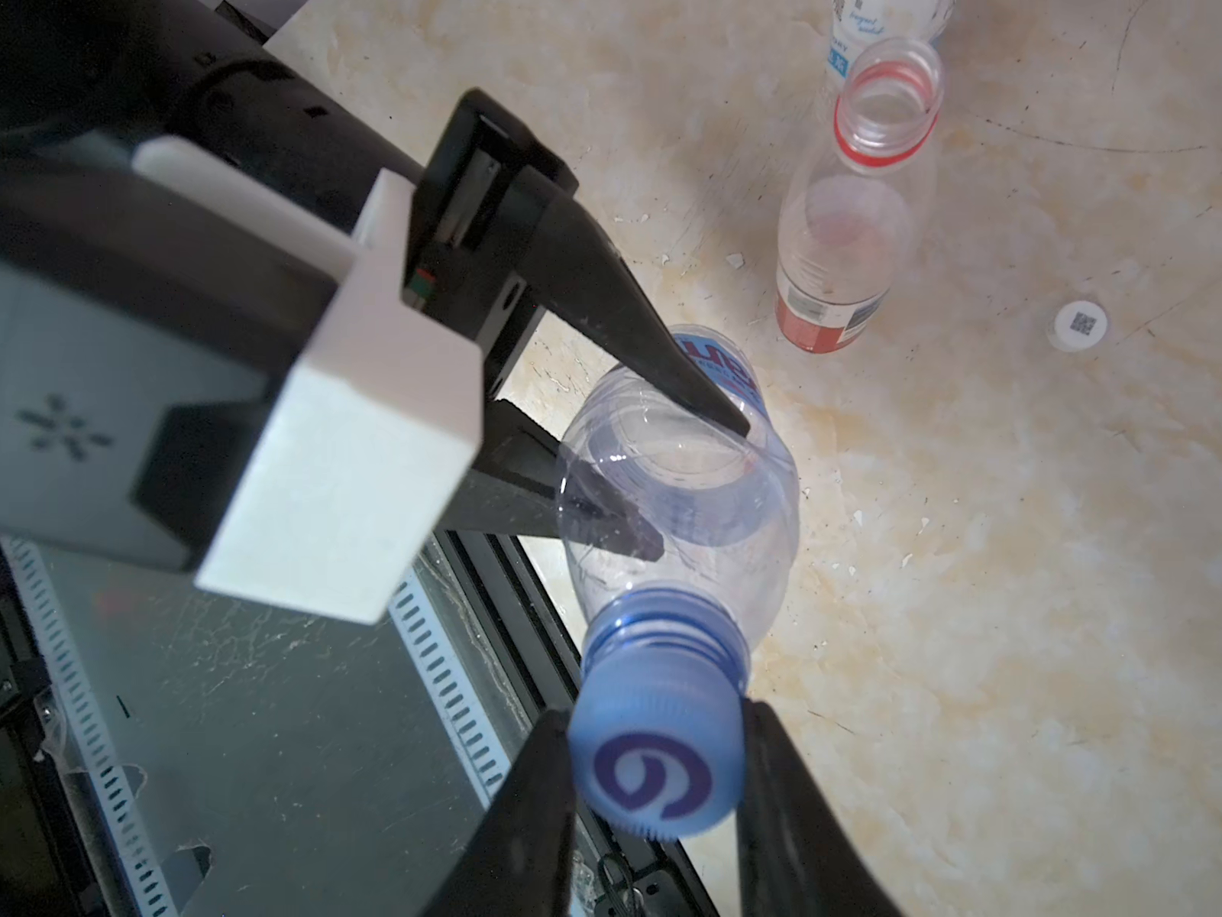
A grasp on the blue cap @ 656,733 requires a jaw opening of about 2.7 centimetres.
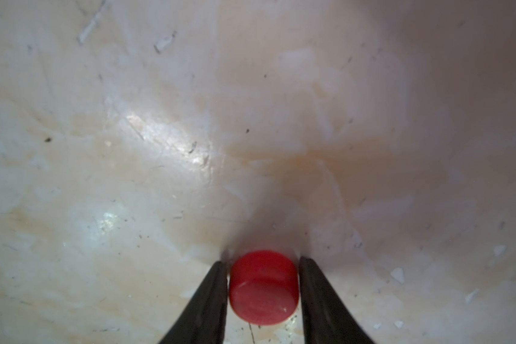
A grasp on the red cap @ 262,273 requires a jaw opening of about 2.9 centimetres.
